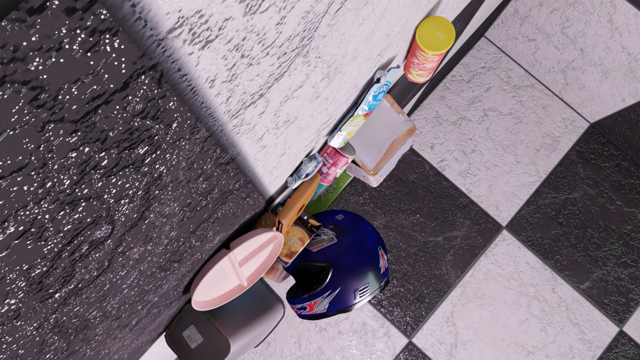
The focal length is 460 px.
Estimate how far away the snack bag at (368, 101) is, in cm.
91.2
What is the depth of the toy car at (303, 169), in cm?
91.7
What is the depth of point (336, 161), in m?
0.962
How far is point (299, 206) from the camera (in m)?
0.957
